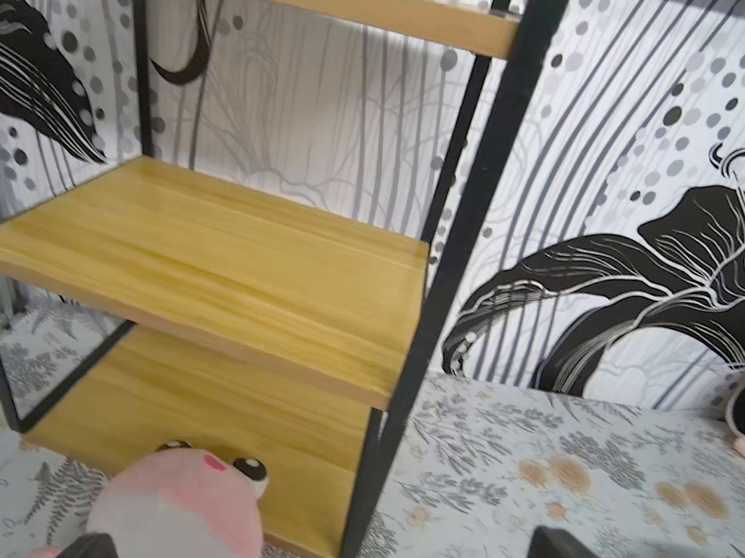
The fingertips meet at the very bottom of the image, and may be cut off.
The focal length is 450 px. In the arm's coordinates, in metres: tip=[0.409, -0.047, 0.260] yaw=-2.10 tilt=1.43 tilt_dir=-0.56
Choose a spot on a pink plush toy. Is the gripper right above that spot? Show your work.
Pink plush toy: at (180, 515)
Where the gripper would land: below the image
Offset right in the image ≈ -0.045 m
Offset up in the image ≈ 0.097 m
Image right, in the arm's axes = (cos(yaw), sin(yaw)) = (cos(-2.10), sin(-2.10)) = (-0.505, -0.863)
Image up, in the arm's axes = (-sin(yaw), cos(yaw)) = (0.863, -0.505)
Move = offset right × image right + offset up × image up = -0.045 × (-0.505, -0.863) + 0.097 × (0.863, -0.505) = (0.106, -0.010) m
New position = tip + move = (0.409, -0.047) + (0.106, -0.010) = (0.515, -0.057) m
Length of the move = √(0.106² + (-0.010)²) = 0.106 m
Lined up (within 0.02 m)? 0.106 ≥ 0.02, so no
